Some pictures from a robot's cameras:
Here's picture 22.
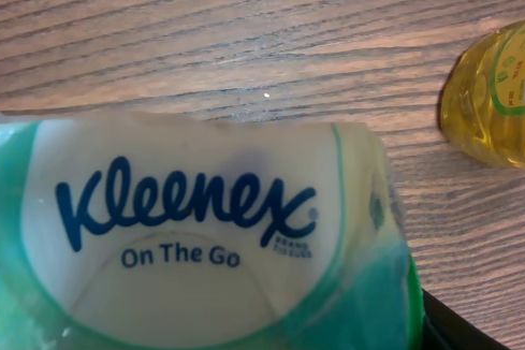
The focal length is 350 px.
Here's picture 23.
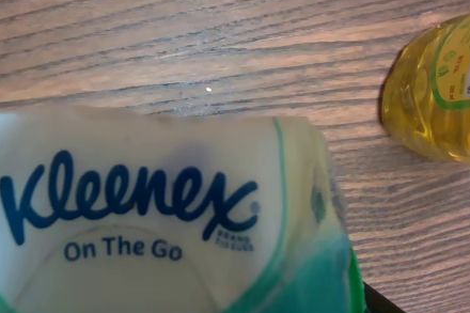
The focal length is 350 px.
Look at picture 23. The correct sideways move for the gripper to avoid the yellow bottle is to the left.
